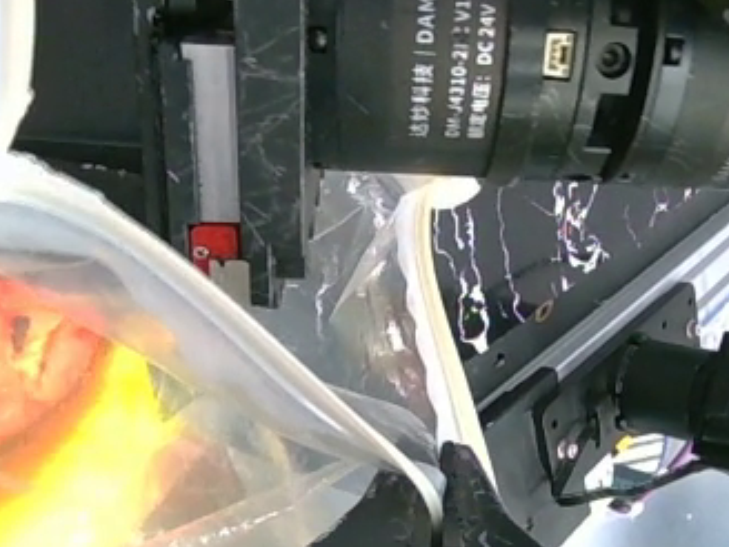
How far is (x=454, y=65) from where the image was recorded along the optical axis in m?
0.146

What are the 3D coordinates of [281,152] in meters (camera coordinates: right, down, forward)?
(-0.013, -0.019, 0.139)

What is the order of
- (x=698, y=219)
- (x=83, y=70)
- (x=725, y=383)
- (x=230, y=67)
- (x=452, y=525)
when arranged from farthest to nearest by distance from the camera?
(x=698, y=219), (x=725, y=383), (x=83, y=70), (x=230, y=67), (x=452, y=525)

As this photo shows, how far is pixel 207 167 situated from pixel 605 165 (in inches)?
2.82

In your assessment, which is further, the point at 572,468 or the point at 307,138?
the point at 572,468

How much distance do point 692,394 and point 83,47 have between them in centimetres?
46.2

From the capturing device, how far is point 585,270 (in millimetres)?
555

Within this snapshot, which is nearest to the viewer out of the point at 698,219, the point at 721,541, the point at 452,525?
the point at 452,525

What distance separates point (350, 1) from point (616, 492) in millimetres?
509

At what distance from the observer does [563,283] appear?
0.541 meters

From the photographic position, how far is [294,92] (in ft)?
0.442

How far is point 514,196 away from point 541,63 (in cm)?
35.7

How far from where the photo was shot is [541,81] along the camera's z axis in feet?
0.481

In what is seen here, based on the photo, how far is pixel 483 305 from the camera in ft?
1.602

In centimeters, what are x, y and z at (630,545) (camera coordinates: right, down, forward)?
(20.0, 20.5, 62.4)

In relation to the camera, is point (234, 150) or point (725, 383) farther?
point (725, 383)

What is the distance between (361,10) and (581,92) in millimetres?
39

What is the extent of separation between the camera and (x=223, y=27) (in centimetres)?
14.4

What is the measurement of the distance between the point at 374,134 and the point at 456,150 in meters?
0.015

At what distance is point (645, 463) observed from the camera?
611 millimetres

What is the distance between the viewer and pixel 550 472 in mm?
531

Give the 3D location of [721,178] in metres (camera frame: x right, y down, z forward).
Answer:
(0.068, -0.018, 0.161)
